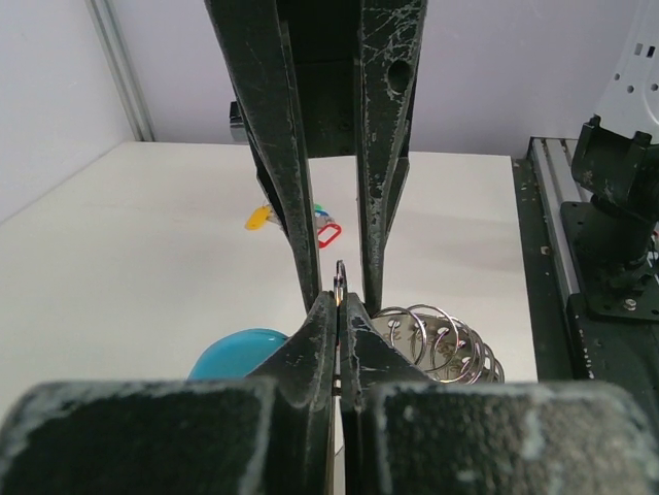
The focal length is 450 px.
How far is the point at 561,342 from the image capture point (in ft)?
1.296

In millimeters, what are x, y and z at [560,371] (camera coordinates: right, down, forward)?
(198, 107, 371)

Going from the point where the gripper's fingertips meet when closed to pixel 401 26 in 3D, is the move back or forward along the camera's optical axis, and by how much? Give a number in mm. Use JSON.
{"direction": "back", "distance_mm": 21}

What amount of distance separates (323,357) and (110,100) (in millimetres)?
875

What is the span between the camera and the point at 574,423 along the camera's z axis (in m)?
0.031

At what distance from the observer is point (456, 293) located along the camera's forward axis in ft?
1.468

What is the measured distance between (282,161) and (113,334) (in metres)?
0.380

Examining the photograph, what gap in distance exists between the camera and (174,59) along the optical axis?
803 millimetres

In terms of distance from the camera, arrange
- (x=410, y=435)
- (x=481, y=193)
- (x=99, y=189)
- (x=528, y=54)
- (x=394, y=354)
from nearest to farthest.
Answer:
(x=410, y=435) < (x=394, y=354) < (x=481, y=193) < (x=528, y=54) < (x=99, y=189)

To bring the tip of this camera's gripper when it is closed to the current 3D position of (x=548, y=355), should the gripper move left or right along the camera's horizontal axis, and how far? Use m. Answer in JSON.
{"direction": "right", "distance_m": 0.191}

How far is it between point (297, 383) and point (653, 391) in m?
0.376

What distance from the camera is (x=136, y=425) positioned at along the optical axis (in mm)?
32

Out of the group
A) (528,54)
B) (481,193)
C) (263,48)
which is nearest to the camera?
(263,48)

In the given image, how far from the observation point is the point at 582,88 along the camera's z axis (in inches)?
25.91

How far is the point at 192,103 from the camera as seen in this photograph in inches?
33.28

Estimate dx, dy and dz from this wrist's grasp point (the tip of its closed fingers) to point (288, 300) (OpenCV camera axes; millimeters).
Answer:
(-45, 36, 312)

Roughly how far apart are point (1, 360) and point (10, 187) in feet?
1.067

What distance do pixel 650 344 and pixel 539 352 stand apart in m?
0.091

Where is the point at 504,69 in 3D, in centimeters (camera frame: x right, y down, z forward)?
(26.8, -27.3, 67.2)

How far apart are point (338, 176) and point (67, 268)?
375 mm

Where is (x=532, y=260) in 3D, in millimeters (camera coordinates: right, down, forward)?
(228, 14, 489)

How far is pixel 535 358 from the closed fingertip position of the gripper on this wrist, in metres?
0.305

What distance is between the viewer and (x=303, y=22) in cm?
13.4

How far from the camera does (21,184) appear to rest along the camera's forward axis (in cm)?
66.2

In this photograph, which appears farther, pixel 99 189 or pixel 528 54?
pixel 99 189

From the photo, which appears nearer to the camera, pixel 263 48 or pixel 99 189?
pixel 263 48

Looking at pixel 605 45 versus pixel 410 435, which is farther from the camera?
pixel 605 45
